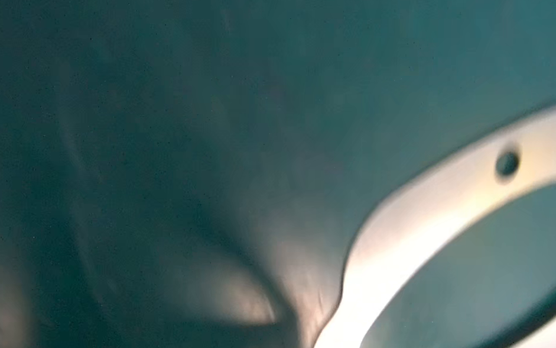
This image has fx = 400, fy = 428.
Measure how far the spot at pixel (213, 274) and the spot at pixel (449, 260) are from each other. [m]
0.069 m

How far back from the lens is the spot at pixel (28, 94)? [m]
0.070 m

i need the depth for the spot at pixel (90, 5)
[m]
0.071 m

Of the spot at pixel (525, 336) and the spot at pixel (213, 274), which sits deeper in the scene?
The spot at pixel (525, 336)

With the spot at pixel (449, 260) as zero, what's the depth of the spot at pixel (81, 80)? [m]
-0.041 m

